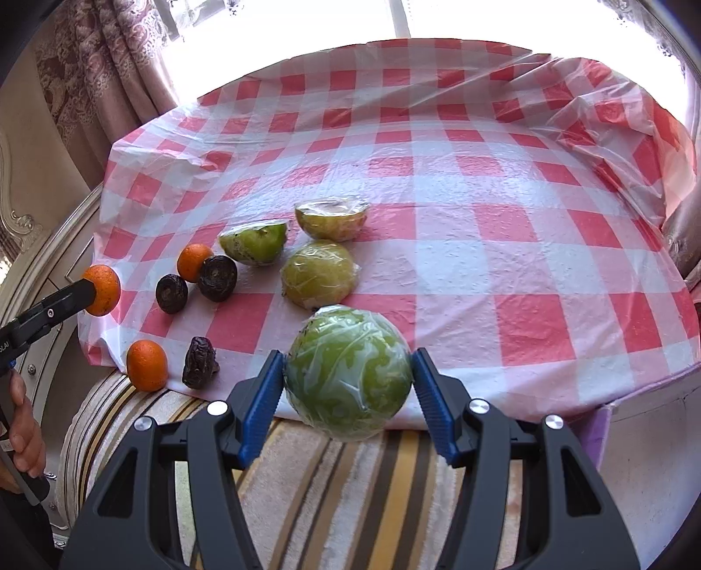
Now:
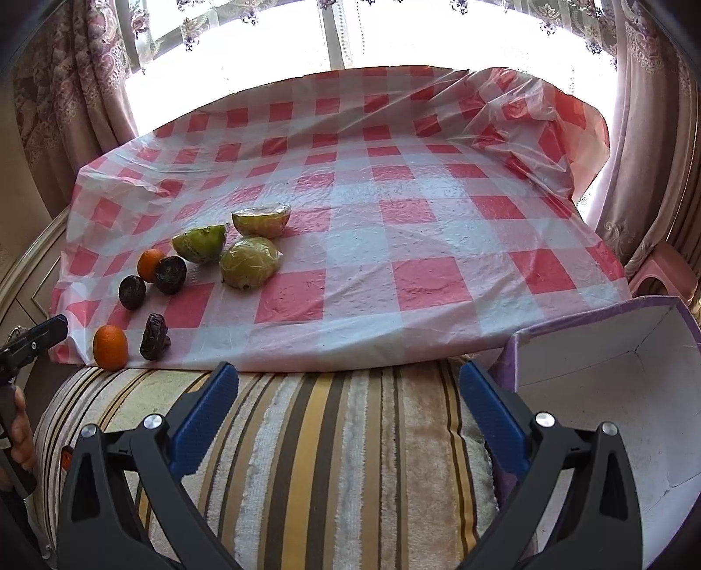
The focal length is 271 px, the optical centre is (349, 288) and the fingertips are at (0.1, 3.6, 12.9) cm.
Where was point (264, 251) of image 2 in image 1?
[339, 265]
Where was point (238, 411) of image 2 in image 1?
[310, 484]
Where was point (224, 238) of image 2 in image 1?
[285, 238]
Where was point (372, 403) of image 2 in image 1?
[460, 478]
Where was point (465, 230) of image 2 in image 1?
[568, 259]
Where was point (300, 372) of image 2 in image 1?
[382, 432]
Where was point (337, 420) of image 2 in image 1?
[424, 501]
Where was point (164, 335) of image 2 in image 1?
[212, 362]
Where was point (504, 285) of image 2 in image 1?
[605, 339]
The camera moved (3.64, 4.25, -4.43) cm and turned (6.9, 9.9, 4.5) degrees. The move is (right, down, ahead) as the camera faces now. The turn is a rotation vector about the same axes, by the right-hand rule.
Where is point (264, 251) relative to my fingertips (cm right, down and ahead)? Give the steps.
Same point in image 1: (339, 265)
Lens distortion: small
With the camera's turn undone = (339, 265) rotated by (-6.9, -9.9, -4.5) degrees = (291, 300)
Shift in y = 300 - 251 = 49 px
Pixels from centre = 300 - 288 = 12 px
Depth = (focal length × move down - pixels from centre × move ahead) / shift = (271 × 4.25 - 12 × (-4.43)) / 49 = (1151.75 - (-53.16)) / 49 = 1204.91 / 49 = 24.6 cm
Right of the camera ≈ -8.0 cm
Down from the camera ≈ -3.5 cm
Offset = (right, down, depth) - fingertips = (-8.0, -3.5, 24.6) - (0.1, 3.6, 12.9) = (-8.1, -7.1, 11.7) cm
Is that point where the fingertips would close? no
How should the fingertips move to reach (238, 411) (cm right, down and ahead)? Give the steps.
Same point in image 1: (310, 484)
Lens distortion: too large to triangulate
Depth by eye ≈ 14.0 cm
Right of the camera ≈ -6.6 cm
Down from the camera ≈ 7.3 cm
Offset = (right, down, depth) - fingertips = (-6.6, 7.3, 14.0) - (0.1, 3.6, 12.9) = (-6.7, 3.7, 1.1) cm
Is that point where the fingertips would close? no
